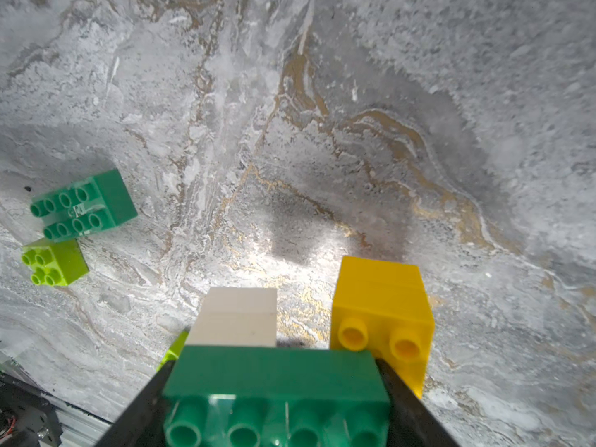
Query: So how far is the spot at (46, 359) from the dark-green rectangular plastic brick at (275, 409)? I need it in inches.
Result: 13.6
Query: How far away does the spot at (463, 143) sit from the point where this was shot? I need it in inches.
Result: 4.9
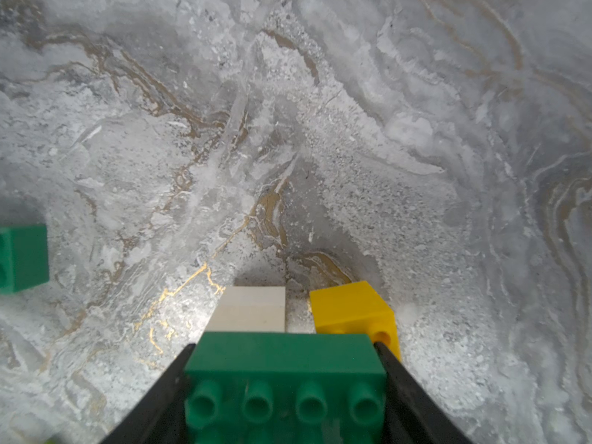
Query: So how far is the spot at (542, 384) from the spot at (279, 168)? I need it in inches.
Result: 6.7
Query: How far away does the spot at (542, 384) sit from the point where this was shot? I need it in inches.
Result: 5.3
